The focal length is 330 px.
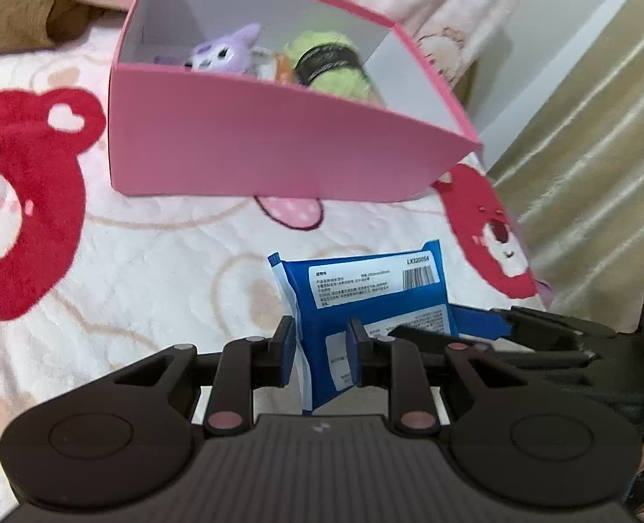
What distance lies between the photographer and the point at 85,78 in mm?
206

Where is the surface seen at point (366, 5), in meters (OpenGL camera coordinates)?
(0.055, 0.306, -0.306)

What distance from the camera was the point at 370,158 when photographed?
23.7 centimetres

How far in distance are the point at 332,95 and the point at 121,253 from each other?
0.524 feet

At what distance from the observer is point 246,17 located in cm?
26.7

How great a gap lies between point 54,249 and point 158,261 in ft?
0.242

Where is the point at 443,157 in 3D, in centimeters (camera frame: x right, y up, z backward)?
(10.5, 9.0, -26.3)

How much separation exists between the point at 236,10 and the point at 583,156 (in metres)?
0.718

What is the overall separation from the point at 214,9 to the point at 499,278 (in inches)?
17.26

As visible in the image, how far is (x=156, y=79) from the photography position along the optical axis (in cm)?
12.0

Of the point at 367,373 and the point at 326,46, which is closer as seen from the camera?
the point at 367,373

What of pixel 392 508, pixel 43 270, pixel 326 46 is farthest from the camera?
pixel 326 46

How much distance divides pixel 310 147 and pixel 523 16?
0.782m

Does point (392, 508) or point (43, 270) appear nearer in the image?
point (392, 508)

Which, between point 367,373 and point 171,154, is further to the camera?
point 171,154

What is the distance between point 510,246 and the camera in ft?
1.331

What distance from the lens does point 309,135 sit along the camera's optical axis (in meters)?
0.195

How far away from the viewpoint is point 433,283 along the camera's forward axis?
0.195 metres

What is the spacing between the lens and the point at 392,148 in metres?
0.231

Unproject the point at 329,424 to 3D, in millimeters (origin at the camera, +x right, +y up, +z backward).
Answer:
(1, -33, -61)

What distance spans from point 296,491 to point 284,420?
0.73 inches

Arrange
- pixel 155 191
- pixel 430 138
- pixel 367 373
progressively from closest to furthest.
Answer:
pixel 367 373 → pixel 155 191 → pixel 430 138

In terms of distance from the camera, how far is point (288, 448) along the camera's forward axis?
54 millimetres
